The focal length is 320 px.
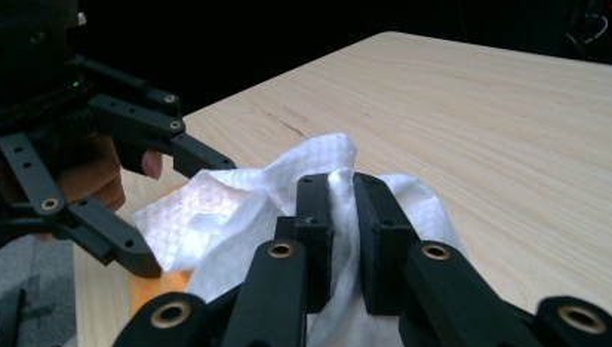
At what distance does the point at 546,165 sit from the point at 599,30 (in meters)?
1.58

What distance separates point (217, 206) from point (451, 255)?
0.09m

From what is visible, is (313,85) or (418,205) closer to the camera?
(418,205)

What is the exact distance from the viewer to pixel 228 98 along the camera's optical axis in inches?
20.77

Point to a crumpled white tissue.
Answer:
(237,212)

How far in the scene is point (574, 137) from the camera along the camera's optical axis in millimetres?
297

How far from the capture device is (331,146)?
12.9 cm

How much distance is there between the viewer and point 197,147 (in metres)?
0.17

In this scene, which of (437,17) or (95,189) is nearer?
(95,189)

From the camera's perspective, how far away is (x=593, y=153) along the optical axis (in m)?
0.28

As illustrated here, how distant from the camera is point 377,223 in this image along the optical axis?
0.243ft

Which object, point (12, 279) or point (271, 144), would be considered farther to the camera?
point (12, 279)

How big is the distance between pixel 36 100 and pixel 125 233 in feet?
0.30

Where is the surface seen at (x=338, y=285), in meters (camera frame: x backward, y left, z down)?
(-0.081, -0.008, 0.028)

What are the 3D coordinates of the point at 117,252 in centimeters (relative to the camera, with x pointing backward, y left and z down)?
(-12.7, 7.5, 3.1)

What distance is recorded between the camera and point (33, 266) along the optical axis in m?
1.31

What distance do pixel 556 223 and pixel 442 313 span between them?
23.8cm

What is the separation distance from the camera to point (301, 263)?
0.06 meters
